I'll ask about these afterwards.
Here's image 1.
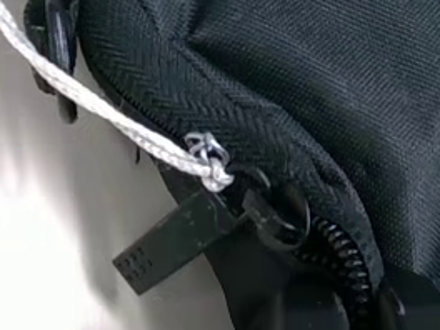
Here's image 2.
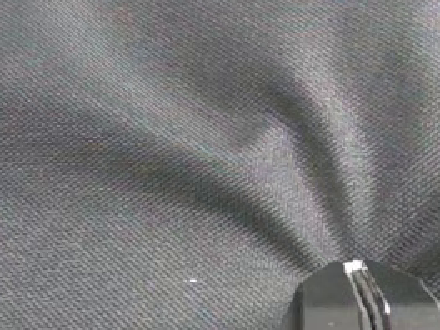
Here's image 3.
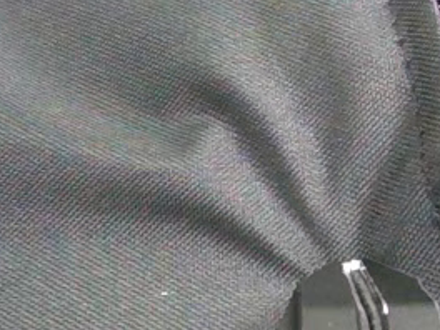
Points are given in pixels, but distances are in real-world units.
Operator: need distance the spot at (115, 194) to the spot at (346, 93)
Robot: 4.2 centimeters
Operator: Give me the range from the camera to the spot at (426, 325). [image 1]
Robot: 7.1 centimeters
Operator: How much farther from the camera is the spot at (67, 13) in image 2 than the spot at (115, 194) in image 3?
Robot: 2.3 centimeters
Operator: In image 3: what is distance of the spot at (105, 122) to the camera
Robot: 11.9 centimeters
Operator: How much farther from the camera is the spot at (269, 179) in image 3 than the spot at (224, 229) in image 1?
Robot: 2.2 centimeters
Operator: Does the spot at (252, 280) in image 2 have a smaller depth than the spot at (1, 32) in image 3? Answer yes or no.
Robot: Yes
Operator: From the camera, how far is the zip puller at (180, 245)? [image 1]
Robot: 9.4 centimeters
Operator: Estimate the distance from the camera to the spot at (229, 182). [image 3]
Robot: 10.9 centimeters
